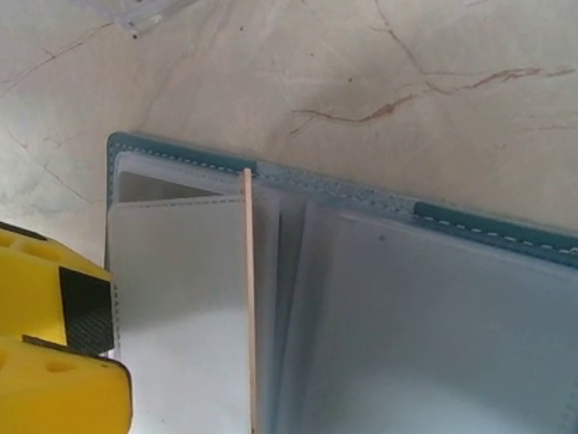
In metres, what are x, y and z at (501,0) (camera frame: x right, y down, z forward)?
(0.037, -0.037, 0.102)

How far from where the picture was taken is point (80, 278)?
14.1cm

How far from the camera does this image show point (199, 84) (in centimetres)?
14.8

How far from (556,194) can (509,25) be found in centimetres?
3.0

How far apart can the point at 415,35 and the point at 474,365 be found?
65mm

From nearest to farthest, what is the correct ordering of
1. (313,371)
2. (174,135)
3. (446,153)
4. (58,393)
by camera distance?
(58,393) → (446,153) → (313,371) → (174,135)

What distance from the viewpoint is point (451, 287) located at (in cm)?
11.0

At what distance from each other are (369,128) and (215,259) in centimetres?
4.6

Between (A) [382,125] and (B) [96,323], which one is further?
(B) [96,323]

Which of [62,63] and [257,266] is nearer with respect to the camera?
[257,266]

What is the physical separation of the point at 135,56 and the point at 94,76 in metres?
0.021

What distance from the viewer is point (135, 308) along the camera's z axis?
146mm

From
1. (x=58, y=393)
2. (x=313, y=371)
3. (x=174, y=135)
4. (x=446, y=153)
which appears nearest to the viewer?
(x=58, y=393)

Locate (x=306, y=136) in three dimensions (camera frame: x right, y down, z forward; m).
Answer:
(0.004, -0.018, 0.130)

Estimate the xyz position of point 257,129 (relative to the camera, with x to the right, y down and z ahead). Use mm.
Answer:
(-8, -21, 138)

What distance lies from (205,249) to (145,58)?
6.3 cm

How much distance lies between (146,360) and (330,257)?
6.1 centimetres

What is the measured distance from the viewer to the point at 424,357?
113 millimetres

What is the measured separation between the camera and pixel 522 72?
10.1 cm

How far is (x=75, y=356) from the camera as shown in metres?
0.100

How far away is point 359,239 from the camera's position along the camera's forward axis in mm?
122

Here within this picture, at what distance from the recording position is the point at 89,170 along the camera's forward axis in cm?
18.4

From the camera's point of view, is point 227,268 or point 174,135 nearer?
point 227,268
